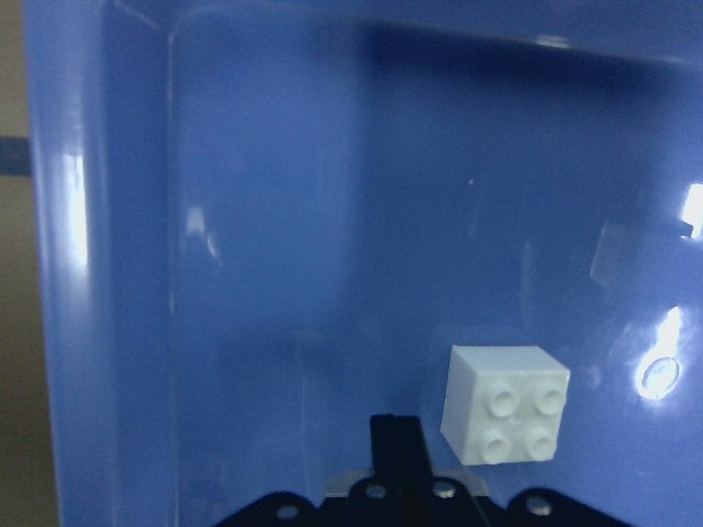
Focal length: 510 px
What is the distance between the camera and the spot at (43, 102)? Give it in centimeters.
10.1

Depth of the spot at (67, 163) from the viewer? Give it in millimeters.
105

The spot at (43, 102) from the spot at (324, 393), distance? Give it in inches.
4.4

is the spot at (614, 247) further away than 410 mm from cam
no

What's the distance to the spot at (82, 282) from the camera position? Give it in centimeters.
11.2

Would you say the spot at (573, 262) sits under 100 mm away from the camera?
no

